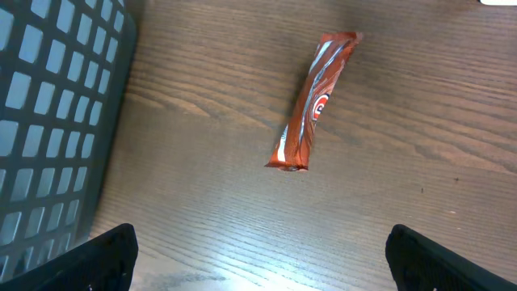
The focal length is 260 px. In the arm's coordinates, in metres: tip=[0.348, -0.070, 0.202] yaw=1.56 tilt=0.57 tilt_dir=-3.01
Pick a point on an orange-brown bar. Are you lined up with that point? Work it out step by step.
Orange-brown bar: pixel (289, 158)
Spot straight below the gripper: (275, 195)
Gap right in the picture ~ 0.015 m
Gap up in the picture ~ 0.041 m
Picture right, in the arm's axes = (cos(yaw), sin(yaw)) = (cos(1.56), sin(1.56)) = (0.011, 1.000)
Picture up, in the arm's axes = (-sin(yaw), cos(yaw)) = (-1.000, 0.011)
Move = gap right * picture right + gap up * picture up = 0.015 * (0.011, 1.000) + 0.041 * (-1.000, 0.011) = (-0.041, 0.015) m
New position = tip + move = (0.348, -0.070) + (-0.041, 0.015) = (0.307, -0.055) m
Length of the move = sqrt((-0.041)**2 + 0.015**2) = 0.044 m
Lined up (within 0.02 m)? 0.044 >= 0.02, so no
